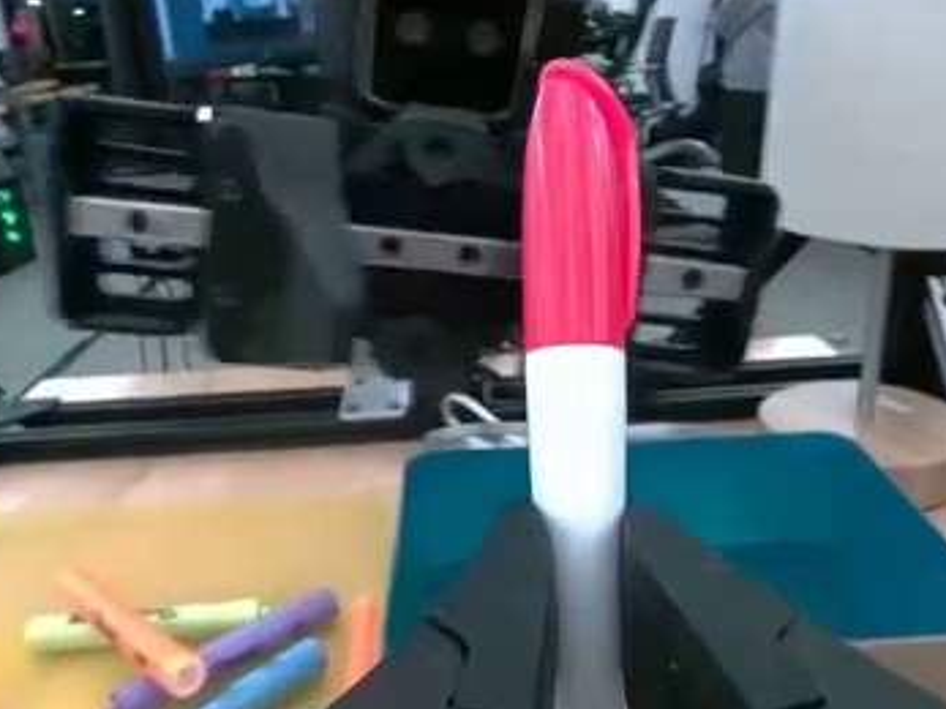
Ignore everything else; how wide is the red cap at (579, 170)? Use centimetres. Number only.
1.4
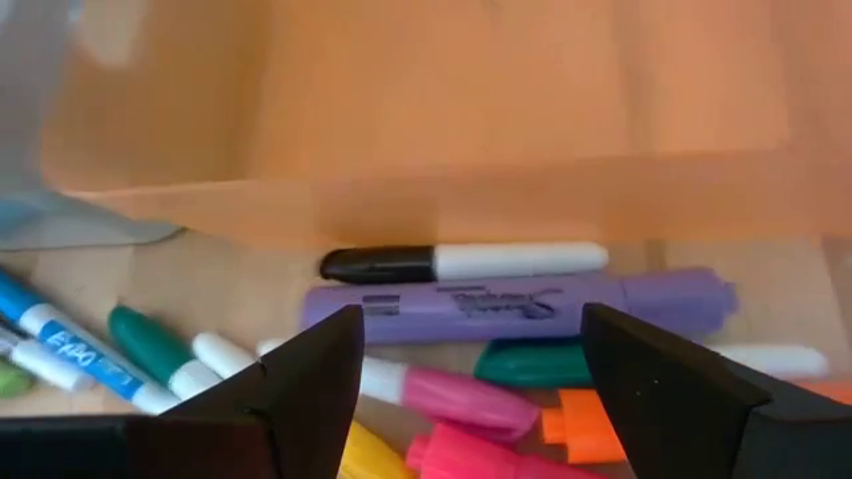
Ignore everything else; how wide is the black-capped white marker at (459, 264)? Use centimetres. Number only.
1.0
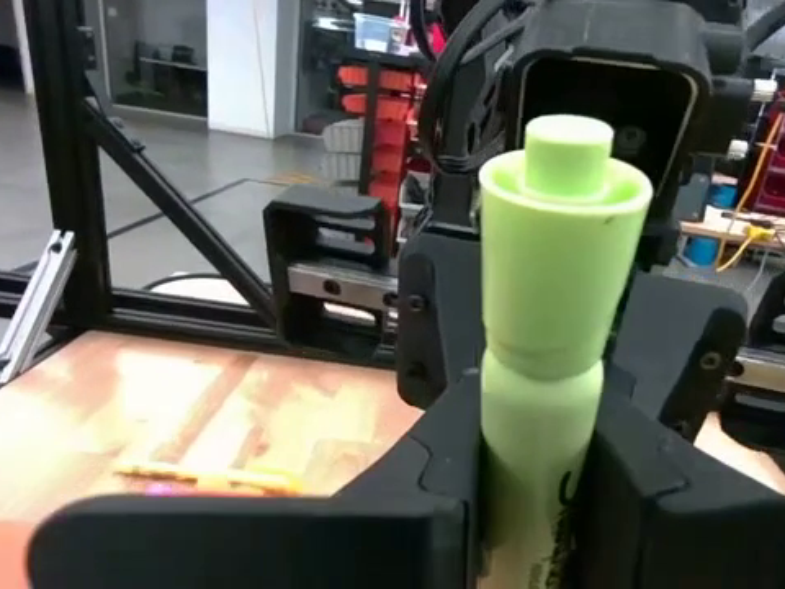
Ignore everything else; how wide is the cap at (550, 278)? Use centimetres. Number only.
1.8
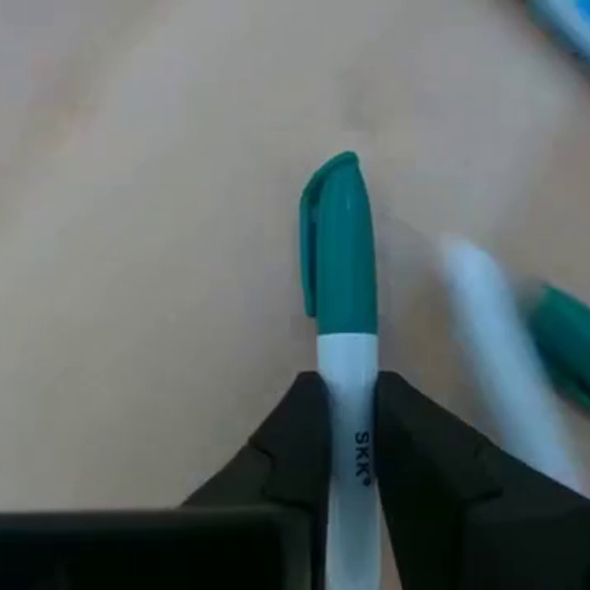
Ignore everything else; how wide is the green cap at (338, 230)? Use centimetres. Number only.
1.5
